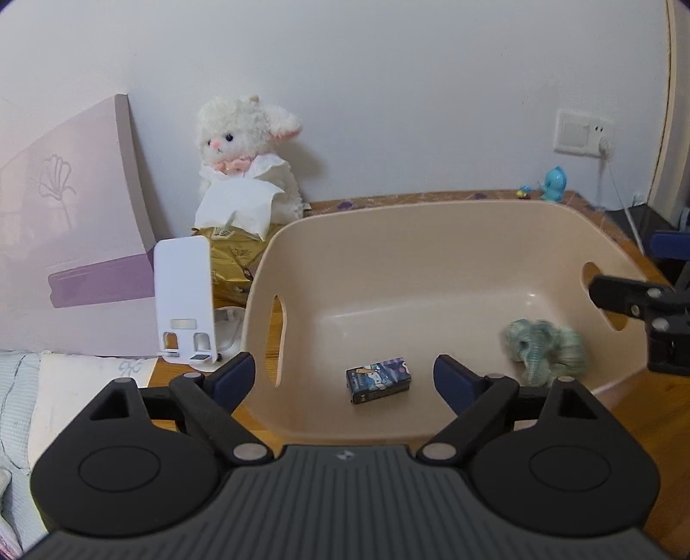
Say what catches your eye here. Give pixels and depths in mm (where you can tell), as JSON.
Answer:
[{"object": "white plush lamb", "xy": [244, 172]}, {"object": "pink board", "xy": [65, 241]}, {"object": "green crumpled cloth", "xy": [544, 348], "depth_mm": 240}, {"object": "small Hello Kitty box", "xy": [378, 380], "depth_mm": 260}, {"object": "beige plastic basket", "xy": [388, 224], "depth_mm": 289}, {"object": "white phone stand", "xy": [184, 297], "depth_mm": 270}]

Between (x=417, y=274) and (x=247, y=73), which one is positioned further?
(x=247, y=73)

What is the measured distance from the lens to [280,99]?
17.73 inches

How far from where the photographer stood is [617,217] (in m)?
0.52

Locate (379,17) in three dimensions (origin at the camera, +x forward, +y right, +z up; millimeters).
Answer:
(366, 48, 407)

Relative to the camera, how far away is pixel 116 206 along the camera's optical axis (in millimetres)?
450

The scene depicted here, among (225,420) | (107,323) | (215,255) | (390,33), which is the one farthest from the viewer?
(107,323)

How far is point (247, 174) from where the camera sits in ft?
1.32

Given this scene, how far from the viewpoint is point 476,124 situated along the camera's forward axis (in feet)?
1.59

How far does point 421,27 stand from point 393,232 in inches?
14.61

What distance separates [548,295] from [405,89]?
1.241 feet

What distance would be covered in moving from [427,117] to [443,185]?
13.4cm

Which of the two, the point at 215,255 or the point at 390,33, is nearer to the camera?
the point at 215,255

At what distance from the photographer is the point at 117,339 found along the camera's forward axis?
603 mm

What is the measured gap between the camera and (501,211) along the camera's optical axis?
28.2 cm

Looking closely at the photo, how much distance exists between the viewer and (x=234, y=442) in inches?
2.48

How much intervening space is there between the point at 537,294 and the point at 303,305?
0.855 feet

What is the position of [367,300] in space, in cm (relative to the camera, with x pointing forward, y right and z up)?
(33.7, 2.1, -1.8)
